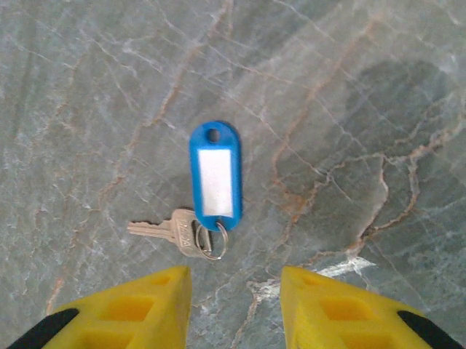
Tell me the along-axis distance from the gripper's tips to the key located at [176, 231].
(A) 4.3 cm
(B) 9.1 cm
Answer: (A)
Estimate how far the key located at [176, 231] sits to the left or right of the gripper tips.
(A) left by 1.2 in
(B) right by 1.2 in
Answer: (A)
